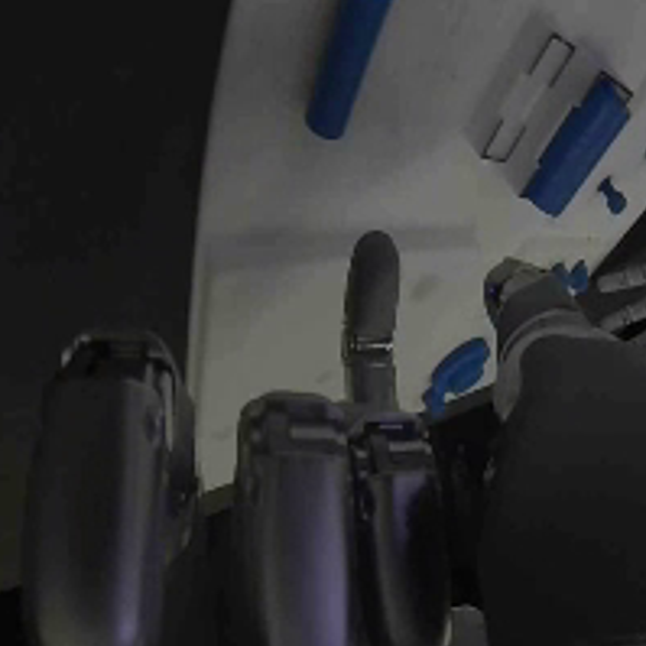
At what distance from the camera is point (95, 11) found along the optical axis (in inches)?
4.05

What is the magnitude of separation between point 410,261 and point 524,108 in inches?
3.47

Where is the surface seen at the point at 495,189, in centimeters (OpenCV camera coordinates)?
(9.1, -6.0, 22.2)

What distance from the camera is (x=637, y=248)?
1.330 ft

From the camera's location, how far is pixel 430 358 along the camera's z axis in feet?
1.143

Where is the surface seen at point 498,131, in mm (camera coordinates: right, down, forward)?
(78, -73, 185)

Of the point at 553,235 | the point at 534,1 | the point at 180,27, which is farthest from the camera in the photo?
the point at 553,235

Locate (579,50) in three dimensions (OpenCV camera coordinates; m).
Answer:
(0.112, -0.106, 0.165)

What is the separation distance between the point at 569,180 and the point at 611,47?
0.203 feet

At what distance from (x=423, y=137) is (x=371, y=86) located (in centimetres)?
3.8

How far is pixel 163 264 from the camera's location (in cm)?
17.6

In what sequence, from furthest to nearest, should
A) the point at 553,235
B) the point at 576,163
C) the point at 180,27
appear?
the point at 553,235, the point at 576,163, the point at 180,27

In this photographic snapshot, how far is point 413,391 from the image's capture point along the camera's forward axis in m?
0.381

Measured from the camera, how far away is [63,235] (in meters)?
0.145

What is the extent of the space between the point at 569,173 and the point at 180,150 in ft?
0.558

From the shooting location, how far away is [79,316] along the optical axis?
0.570 ft

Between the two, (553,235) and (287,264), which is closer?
(287,264)

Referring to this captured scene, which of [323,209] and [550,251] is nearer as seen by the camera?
[323,209]

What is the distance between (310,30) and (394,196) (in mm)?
83

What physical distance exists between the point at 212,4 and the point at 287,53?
0.027 metres

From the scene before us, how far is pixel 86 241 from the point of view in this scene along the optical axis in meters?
0.152

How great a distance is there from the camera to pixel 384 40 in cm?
13.9
